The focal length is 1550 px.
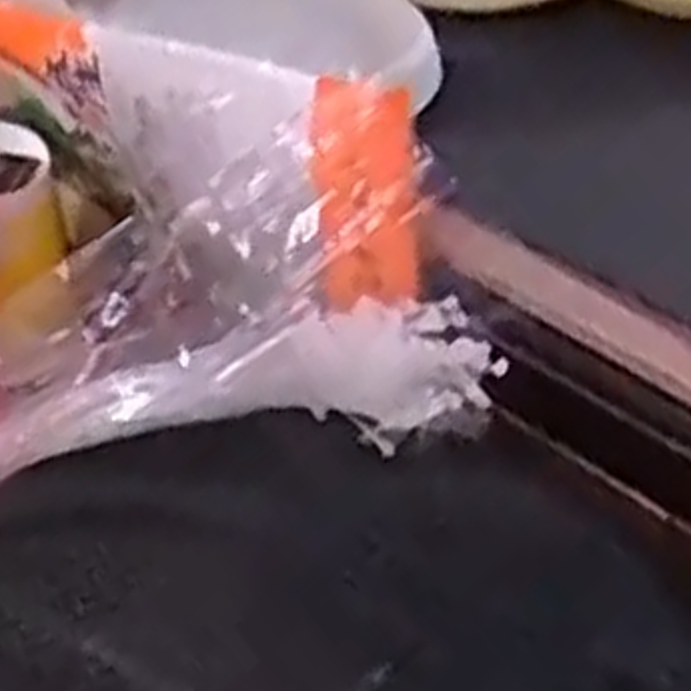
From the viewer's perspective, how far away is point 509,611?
1.430 feet

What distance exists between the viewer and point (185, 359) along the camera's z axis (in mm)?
453

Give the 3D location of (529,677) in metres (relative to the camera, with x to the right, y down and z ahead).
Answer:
(0.048, 0.088, 0.427)

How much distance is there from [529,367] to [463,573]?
0.082 meters

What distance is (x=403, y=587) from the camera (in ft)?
1.420

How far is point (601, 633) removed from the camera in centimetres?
43.9

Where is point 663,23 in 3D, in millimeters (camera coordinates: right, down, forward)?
(121, -122, 589)

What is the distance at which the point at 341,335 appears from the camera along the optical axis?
0.476 m

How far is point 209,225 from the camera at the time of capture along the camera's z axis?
0.454 metres

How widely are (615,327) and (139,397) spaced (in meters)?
0.144

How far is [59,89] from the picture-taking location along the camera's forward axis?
0.543m

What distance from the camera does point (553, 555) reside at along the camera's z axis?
45.1 cm

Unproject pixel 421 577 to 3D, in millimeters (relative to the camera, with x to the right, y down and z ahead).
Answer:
(20, 63, 435)

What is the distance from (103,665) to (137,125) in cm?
19.4

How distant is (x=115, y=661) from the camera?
1.412 ft
